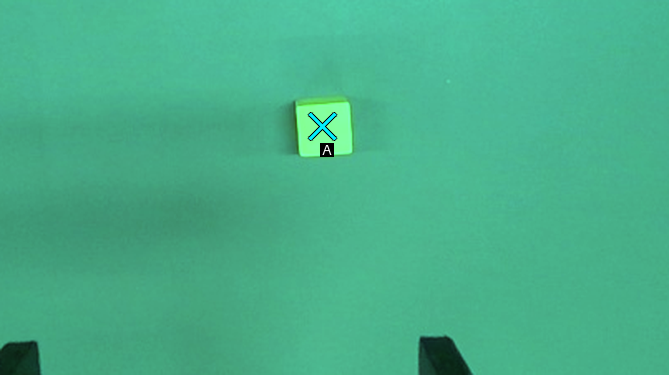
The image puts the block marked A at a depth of twenty-four inches.
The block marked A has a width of two inches.
